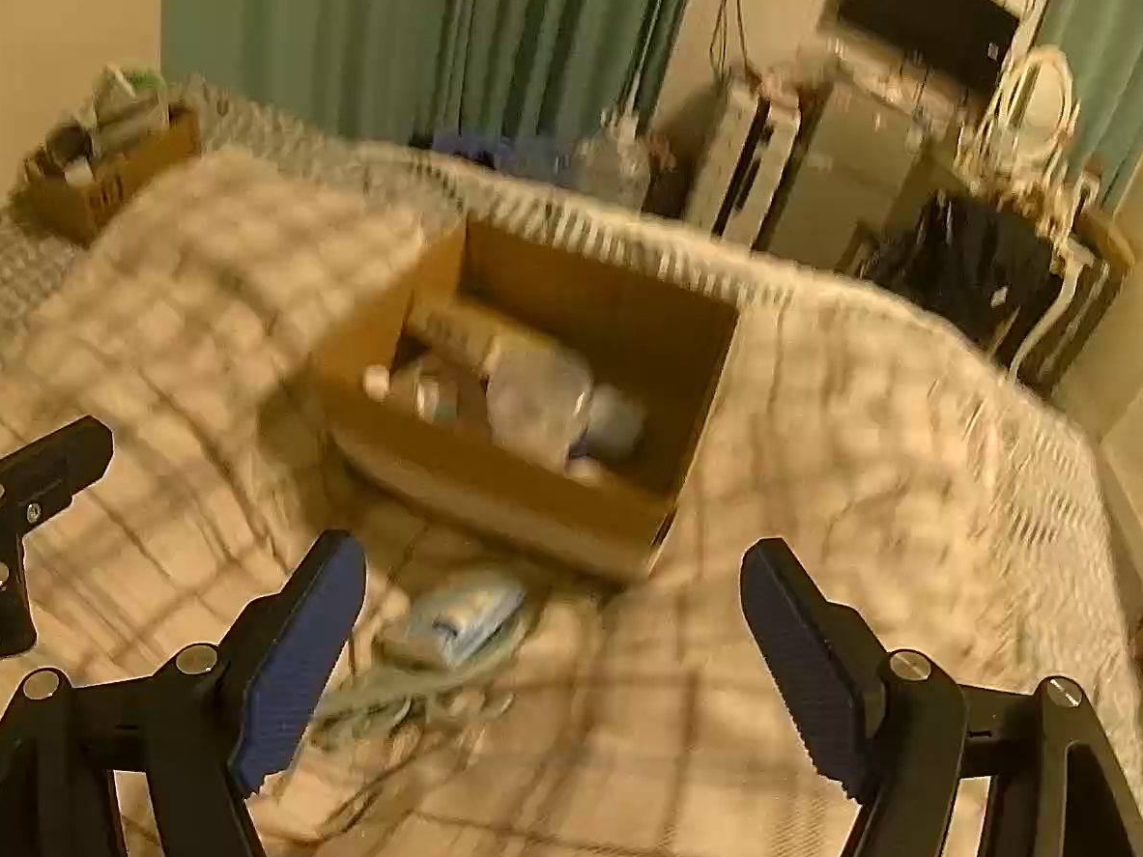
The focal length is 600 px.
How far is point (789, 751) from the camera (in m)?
0.21
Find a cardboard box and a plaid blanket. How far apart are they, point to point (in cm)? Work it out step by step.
Cardboard box: pixel (649, 337), depth ≈ 43.9 cm
Plaid blanket: pixel (643, 825), depth ≈ 17.7 cm
Offset in the image plane ≈ 20.3 cm
Depth offset = 43.9 - 17.7 = 26.2 cm
Distance = sqrt(offset in the image plane^2 + depth offset^2) = sqrt(20.3^2 + 26.2^2) = 33.1 cm
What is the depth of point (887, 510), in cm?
36.2
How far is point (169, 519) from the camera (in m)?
0.27
